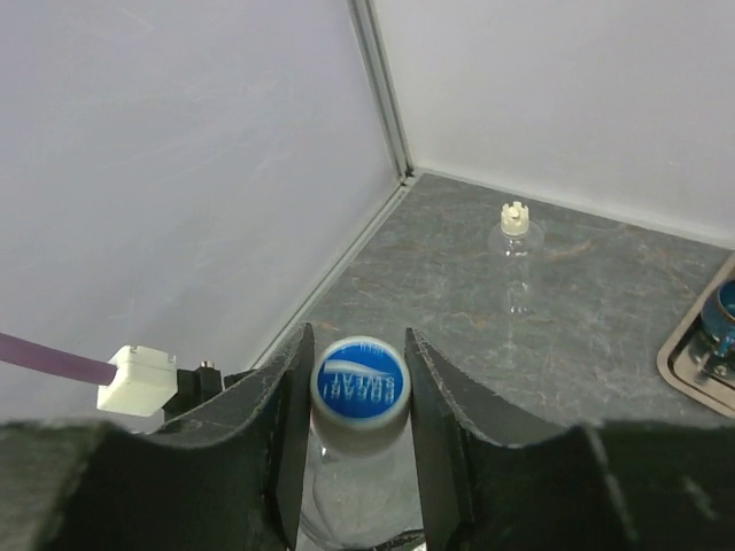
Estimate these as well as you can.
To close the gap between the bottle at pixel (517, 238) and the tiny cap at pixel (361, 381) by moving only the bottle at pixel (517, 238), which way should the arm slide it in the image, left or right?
Left.

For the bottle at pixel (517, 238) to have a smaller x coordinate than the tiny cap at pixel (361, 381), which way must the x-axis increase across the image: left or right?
Left.

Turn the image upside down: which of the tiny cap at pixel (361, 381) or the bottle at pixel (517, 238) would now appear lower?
The bottle.

